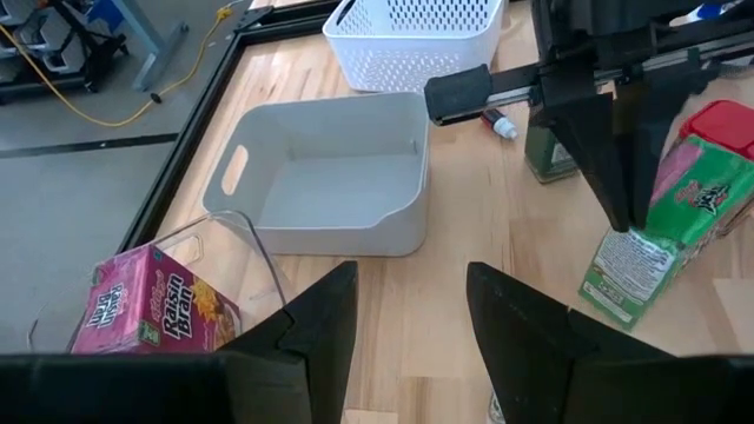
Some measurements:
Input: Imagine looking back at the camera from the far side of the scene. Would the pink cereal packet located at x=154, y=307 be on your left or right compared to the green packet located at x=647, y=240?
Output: right
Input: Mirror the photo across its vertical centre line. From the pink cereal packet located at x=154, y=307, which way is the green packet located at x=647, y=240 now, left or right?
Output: left
